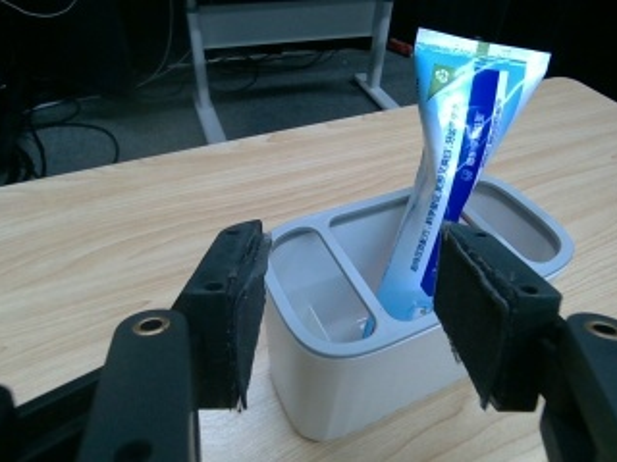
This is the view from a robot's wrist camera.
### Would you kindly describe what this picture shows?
A blue and white tube stands in a light-coloured holder with several compartments on a wooden table, with two black gripper jaws in front.

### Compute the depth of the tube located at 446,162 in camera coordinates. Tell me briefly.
Estimated at 18.4 cm.

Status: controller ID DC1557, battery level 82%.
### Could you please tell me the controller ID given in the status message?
The controller ID is DC1557.

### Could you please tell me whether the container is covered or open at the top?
The container is open at the top.

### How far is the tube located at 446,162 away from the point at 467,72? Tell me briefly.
Looks like 4.0 cm.

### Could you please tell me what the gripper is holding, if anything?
Nothing is held between its jaws.

